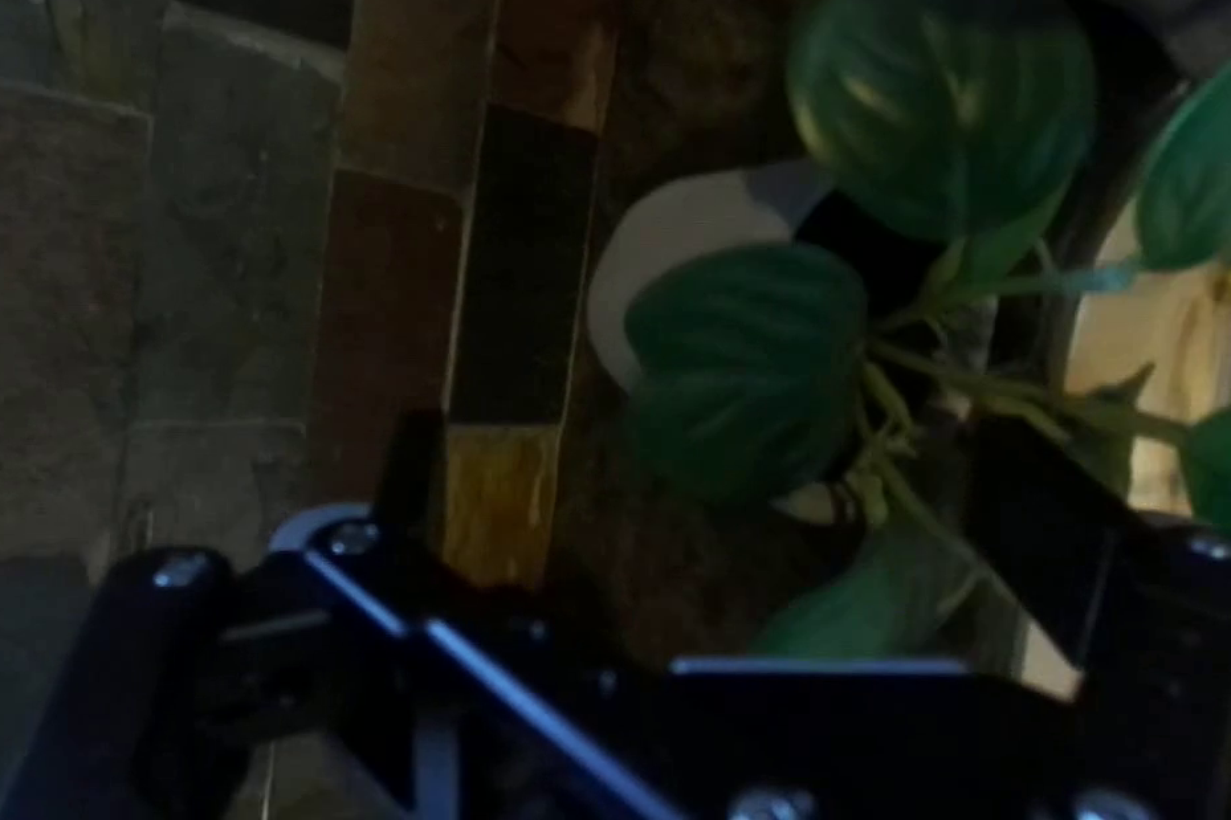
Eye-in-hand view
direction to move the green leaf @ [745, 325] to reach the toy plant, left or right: right
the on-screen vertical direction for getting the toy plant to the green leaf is down
